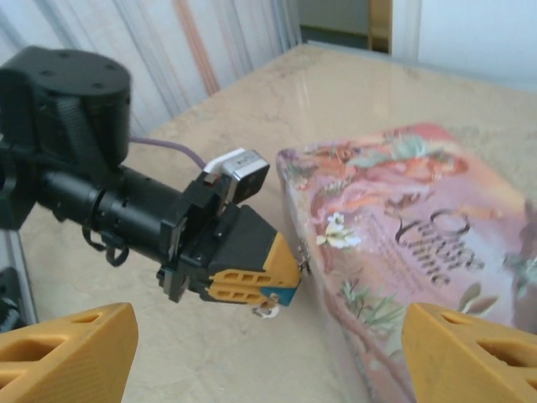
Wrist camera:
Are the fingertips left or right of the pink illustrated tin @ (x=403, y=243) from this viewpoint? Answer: left
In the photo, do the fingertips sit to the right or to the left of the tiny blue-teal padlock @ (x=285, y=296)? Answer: left
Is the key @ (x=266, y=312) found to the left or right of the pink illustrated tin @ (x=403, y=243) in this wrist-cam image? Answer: left
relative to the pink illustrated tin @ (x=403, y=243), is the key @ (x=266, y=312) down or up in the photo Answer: down
